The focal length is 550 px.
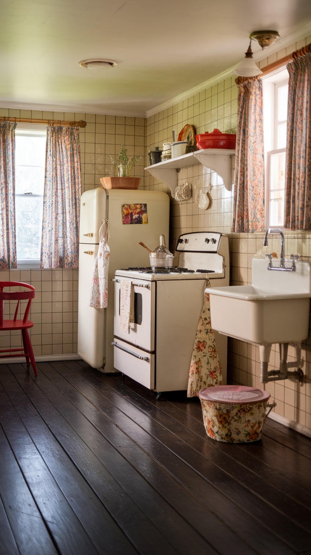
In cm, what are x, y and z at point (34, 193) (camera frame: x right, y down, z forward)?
(-117, -81, 534)

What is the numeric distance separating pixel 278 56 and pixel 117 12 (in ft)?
3.56

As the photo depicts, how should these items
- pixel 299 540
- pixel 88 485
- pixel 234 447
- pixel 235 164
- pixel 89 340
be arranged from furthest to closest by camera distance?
pixel 89 340 → pixel 235 164 → pixel 234 447 → pixel 88 485 → pixel 299 540

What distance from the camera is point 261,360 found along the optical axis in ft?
10.3

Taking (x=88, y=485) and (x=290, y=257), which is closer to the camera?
(x=88, y=485)

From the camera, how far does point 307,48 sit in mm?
2979

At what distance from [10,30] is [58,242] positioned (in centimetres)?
228

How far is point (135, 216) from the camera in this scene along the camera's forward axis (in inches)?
186

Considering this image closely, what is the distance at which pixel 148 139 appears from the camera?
5.57 m

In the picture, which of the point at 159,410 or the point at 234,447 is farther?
the point at 159,410

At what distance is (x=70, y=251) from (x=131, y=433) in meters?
2.47

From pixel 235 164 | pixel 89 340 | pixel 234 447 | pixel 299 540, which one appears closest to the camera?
pixel 299 540

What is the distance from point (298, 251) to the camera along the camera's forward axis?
127 inches

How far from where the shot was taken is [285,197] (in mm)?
3123

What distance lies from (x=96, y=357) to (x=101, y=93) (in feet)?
7.40

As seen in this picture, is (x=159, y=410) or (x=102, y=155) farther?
(x=102, y=155)

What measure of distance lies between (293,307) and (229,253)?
109cm

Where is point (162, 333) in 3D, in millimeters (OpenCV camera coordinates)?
(45, 387, 3828)

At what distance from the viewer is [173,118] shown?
4953mm

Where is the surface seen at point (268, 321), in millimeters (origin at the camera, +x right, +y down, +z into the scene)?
(606, 237, 2973)

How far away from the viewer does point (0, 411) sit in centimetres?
364

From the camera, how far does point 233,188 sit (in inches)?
156

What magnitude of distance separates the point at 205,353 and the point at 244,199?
3.57ft
